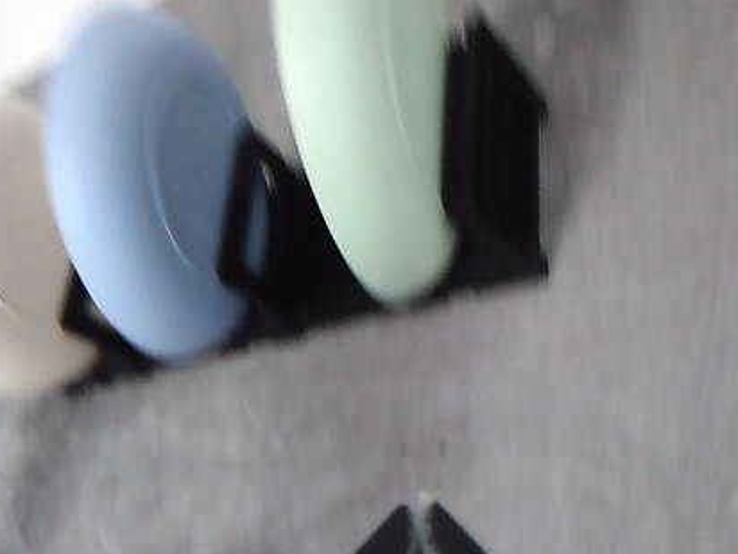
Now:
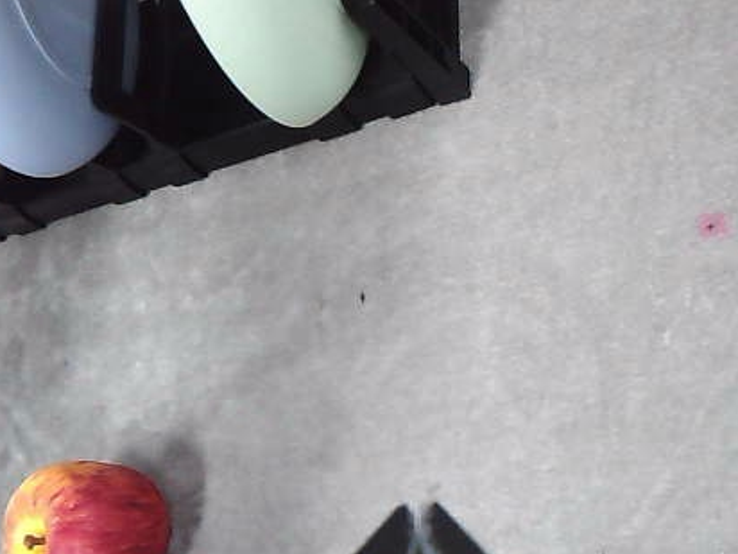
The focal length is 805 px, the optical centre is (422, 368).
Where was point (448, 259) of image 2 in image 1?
[526, 418]
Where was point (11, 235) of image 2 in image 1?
[118, 380]
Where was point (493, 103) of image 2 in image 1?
[569, 287]
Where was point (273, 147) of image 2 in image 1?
[367, 314]
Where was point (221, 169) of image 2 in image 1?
[318, 331]
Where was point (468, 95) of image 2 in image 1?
[546, 280]
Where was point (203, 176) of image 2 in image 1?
[301, 336]
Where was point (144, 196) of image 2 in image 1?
[245, 350]
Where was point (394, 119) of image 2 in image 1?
[479, 295]
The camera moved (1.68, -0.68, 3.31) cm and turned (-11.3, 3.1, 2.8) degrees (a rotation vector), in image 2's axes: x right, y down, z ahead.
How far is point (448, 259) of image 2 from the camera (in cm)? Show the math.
In image 1: (526, 418)
Lens distortion: small
Corrected for the turn = (526, 418) rotated by (11.3, -3.1, -2.8) degrees = (481, 255)
Parallax in x = 481 - 448 = 33 px
Pixels from centre = 481 - 422 = 59 px
Depth = (focal length * move right - pixels from centre * move ahead) / parallax = (805 * 1.68 - 59 * 3.31) / 33 = (1352.4 - 195.29) / 33 = 1157.11 / 33 = 35.1 cm
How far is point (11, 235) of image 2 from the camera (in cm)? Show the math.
In image 1: (118, 380)
Lens distortion: small
Corrected for the turn = (118, 380) rotated by (11.3, -3.1, -2.8) degrees = (59, 235)
Parallax in x = 59 - 11 = 48 px
Pixels from centre = 59 - 422 = -363 px
Depth = (focal length * move right - pixels from centre * move ahead) / parallax = (805 * 1.68 - (-363) * 3.31) / 48 = (1352.4 - (-1201.53)) / 48 = 2553.93 / 48 = 53.2 cm
